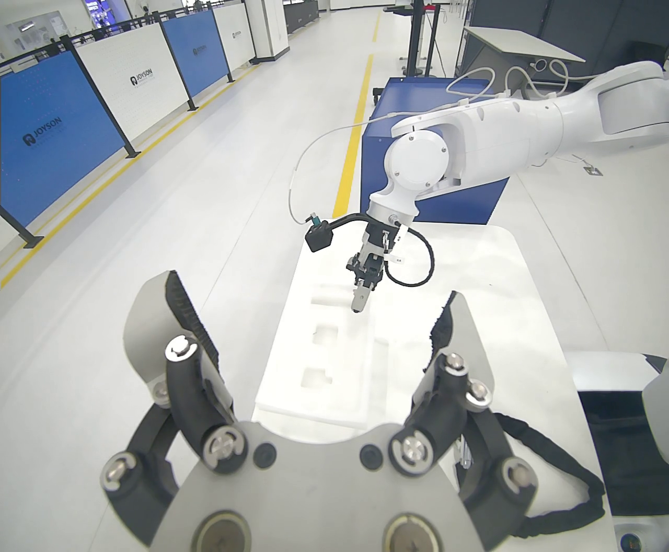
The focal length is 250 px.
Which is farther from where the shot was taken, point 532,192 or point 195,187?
point 195,187

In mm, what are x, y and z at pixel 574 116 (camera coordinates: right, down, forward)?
(319, -205, 282)

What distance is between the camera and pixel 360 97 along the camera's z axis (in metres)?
3.182

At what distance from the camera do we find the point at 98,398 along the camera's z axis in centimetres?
111.3

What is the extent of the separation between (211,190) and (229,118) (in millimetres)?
1727

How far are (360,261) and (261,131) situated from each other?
301.4cm

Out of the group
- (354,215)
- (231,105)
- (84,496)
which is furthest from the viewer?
(231,105)

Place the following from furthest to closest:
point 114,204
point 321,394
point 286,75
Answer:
point 286,75 > point 114,204 > point 321,394

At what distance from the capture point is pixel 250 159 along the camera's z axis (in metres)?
2.408

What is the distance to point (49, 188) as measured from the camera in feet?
6.763

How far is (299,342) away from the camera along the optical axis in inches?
20.38

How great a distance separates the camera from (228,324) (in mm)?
1298

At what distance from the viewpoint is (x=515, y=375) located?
46.5cm

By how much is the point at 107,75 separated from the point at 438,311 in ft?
12.363

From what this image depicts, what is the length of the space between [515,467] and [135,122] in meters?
4.007

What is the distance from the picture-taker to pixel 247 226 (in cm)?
177.7

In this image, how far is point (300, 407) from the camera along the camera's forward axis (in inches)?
16.93

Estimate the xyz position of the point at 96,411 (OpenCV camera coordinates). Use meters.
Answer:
(-1.030, 0.603, 1.076)

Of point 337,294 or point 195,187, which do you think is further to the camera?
point 195,187

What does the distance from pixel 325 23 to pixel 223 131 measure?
654.5 centimetres

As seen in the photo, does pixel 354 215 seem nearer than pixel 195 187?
Yes

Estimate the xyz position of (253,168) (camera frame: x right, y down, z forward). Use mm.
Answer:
(-619, -1041, 2300)

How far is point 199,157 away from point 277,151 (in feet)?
2.806
